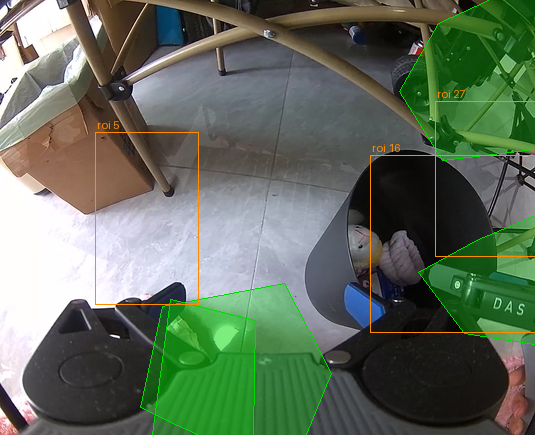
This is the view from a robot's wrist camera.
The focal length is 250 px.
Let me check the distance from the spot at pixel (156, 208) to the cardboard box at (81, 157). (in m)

0.212

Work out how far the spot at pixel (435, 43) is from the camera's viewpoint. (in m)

0.449

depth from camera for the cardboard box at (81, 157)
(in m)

0.338

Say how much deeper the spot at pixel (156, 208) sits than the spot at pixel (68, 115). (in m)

0.273

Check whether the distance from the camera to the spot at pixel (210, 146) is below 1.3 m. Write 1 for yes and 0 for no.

1

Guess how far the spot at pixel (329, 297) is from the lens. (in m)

0.308

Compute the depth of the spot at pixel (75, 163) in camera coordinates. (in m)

0.342

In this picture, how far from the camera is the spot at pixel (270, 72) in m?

0.671

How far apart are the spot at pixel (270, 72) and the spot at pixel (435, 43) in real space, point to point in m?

0.529

